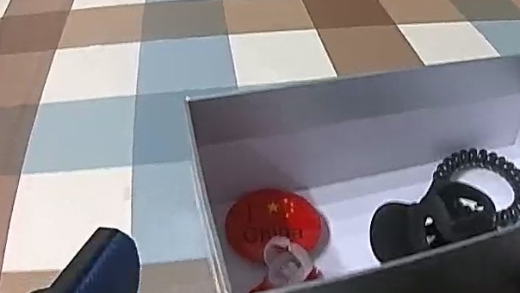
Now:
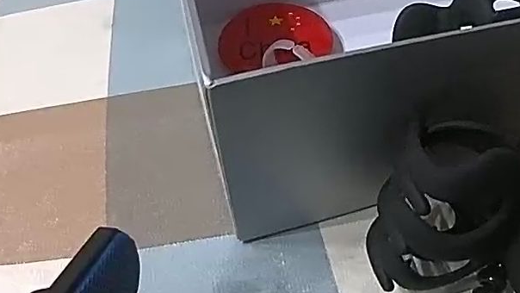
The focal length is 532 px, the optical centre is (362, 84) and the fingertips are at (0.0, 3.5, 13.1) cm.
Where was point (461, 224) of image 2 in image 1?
out of view
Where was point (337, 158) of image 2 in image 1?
out of view
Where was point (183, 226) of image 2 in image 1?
out of view
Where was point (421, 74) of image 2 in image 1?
[388, 287]
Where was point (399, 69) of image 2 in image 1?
[372, 284]
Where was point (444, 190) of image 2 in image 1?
out of view
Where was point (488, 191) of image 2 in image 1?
out of view
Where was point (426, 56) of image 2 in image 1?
[393, 274]
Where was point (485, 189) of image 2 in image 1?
out of view
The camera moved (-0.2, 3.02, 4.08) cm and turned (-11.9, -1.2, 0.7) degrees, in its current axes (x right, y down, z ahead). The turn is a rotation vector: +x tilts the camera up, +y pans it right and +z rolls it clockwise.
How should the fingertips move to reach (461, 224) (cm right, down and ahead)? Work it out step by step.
Same point in image 1: out of view, so can't triangulate
Depth ≈ 11.9 cm
Right of the camera = (x - centre x) × depth / focal length = (461 - 362) × 11.9 / 532 = 2.2 cm
Down from the camera = (y - centre y) × depth / focal length = (224 - 84) × 11.9 / 532 = 3.1 cm
Offset = (right, down, depth) - fingertips = (2.2, 3.1, 11.9) - (0.0, 3.5, 13.1) = (2.2, -0.4, -1.2) cm
Between the fingers? maybe
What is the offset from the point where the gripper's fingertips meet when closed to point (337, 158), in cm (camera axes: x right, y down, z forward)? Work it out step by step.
Same point in image 1: out of view, so can't triangulate
Depth ≈ 13.3 cm
Right of the camera = (x - centre x) × depth / focal length = (337 - 362) × 13.3 / 532 = -0.6 cm
Down from the camera = (y - centre y) × depth / focal length = (158 - 84) × 13.3 / 532 = 1.9 cm
Offset = (right, down, depth) - fingertips = (-0.6, 1.9, 13.3) - (0.0, 3.5, 13.1) = (-0.6, -1.6, 0.2) cm
Between the fingers? maybe
